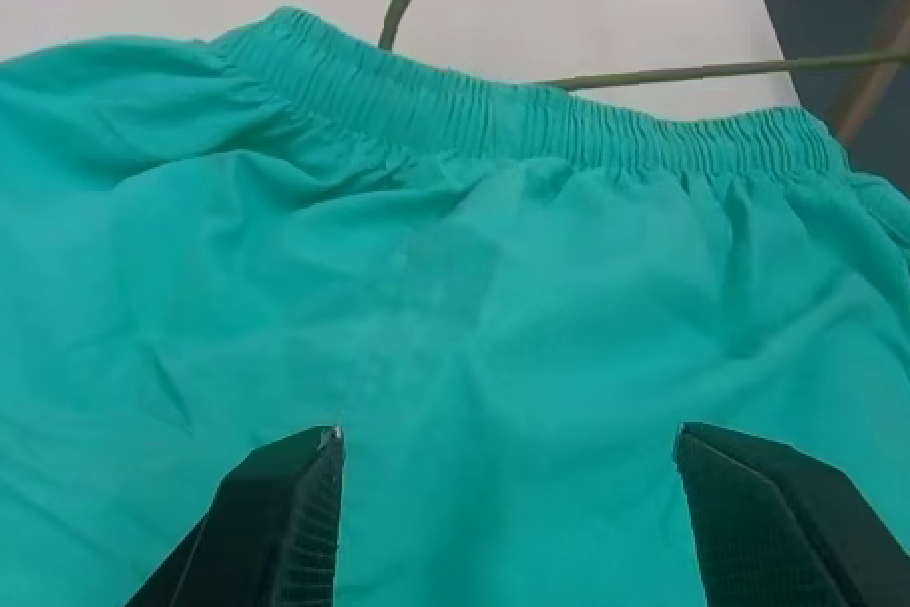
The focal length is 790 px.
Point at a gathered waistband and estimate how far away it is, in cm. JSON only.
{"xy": [379, 94], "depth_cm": 25.0}
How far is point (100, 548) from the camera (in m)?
0.164
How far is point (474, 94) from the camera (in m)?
0.251
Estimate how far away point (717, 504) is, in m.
0.091
